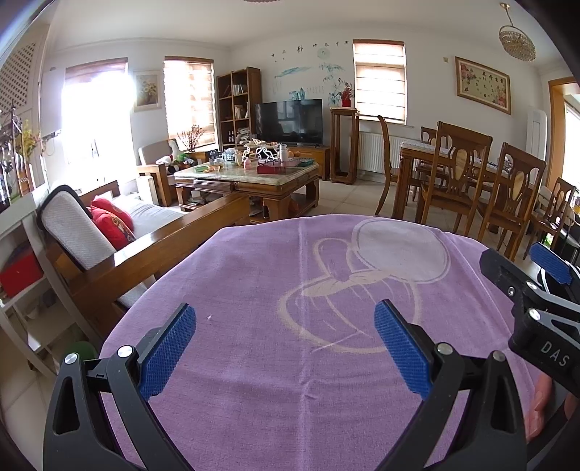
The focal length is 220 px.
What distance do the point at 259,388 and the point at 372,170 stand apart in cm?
334.6

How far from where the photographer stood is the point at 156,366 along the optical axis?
0.212 ft

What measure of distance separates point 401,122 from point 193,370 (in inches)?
137.41

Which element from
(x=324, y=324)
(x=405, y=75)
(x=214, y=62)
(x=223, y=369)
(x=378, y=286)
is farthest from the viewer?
(x=214, y=62)

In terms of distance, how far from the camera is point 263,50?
2805 mm

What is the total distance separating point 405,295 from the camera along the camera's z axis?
0.746 feet

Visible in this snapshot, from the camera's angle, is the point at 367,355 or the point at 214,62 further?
the point at 214,62

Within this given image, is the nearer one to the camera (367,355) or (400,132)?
(367,355)

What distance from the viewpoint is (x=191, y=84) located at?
273.8cm

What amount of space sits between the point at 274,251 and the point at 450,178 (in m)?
1.570

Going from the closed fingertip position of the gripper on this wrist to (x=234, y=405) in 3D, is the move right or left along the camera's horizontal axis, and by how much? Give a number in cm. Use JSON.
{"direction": "left", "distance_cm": 3.8}

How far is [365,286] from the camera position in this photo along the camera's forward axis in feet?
0.805

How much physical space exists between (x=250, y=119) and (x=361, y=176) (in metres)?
2.007

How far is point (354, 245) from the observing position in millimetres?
314

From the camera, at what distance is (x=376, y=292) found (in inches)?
9.31

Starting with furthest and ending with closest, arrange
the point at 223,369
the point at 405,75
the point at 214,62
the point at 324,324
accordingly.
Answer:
the point at 214,62
the point at 405,75
the point at 324,324
the point at 223,369

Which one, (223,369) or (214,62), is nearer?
(223,369)

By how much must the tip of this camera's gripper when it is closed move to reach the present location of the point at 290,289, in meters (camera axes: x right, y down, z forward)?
(0.006, 0.018, 0.115)

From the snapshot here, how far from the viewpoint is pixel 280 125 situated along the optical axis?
10.424ft

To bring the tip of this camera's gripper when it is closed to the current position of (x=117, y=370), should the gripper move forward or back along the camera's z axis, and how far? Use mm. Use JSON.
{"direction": "back", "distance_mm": 80}

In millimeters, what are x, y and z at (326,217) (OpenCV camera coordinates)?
(71, -42, 382)

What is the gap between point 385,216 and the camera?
203.2cm

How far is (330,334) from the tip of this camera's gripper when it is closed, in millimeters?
90

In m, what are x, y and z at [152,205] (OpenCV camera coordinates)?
(-1.043, -0.289, 1.518)

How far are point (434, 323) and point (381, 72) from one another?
358.1 cm

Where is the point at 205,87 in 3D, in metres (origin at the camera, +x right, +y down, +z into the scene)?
(-1.372, -2.659, 2.996)

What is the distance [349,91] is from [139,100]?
285.8 centimetres
